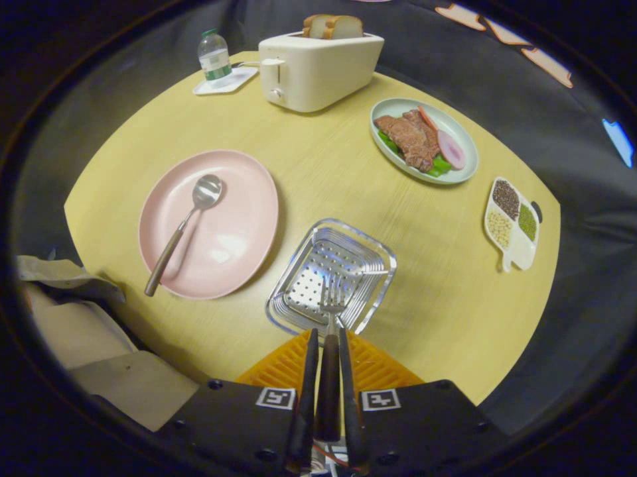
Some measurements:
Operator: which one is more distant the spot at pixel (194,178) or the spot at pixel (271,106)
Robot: The spot at pixel (271,106) is further away.
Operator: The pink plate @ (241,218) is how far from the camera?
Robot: 27.3 centimetres from the camera.
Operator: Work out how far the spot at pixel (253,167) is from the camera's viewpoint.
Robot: Depth: 26.6 centimetres.
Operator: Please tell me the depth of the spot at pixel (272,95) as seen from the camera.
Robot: 27.6 centimetres.
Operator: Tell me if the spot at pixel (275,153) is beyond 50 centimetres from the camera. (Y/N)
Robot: N
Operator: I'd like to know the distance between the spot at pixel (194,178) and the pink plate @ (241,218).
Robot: Around 11.2 centimetres.
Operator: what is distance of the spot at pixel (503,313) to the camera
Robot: Estimated at 25.4 centimetres.
